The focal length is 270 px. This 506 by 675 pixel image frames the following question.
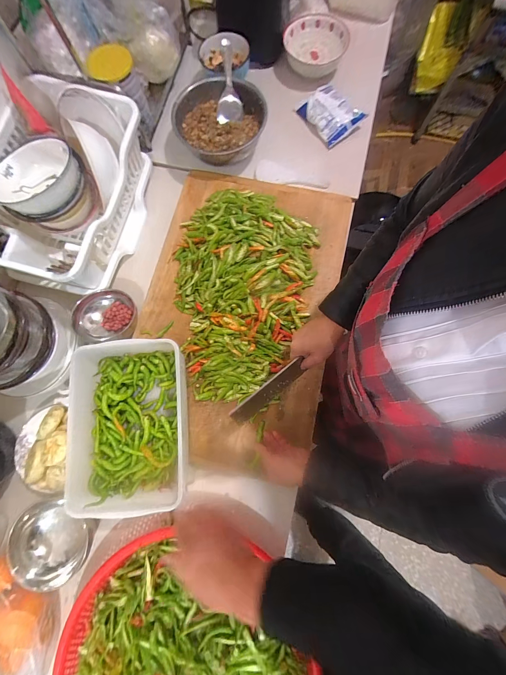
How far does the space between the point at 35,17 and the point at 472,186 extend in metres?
1.023

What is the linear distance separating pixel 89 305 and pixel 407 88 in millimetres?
2211

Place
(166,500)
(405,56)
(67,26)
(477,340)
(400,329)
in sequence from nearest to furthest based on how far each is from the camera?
(477,340), (400,329), (166,500), (67,26), (405,56)

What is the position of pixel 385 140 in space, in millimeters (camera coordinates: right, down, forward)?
(882, -1313, 1804)

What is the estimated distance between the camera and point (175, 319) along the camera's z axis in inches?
25.54

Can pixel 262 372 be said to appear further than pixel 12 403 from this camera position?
No

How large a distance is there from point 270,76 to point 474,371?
933 millimetres

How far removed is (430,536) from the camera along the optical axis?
346 millimetres

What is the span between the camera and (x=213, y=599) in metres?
0.375

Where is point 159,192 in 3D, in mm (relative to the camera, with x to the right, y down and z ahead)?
(-283, -439, 820)

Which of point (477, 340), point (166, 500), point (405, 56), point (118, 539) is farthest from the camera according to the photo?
point (405, 56)

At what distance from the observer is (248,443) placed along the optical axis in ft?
1.895

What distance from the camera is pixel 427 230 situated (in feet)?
0.819

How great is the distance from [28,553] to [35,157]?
0.811 m

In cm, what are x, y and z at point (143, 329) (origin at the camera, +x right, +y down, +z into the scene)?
(-26.3, -2.0, 65.1)

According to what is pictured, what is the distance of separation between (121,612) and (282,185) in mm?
982

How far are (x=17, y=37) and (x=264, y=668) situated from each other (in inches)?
53.31

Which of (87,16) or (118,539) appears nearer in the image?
(118,539)

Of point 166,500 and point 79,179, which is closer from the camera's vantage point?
point 166,500

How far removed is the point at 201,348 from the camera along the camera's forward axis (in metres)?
0.604

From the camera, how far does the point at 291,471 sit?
0.471m

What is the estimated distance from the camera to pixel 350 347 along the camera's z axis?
1.097 feet

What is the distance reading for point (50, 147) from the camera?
0.591m
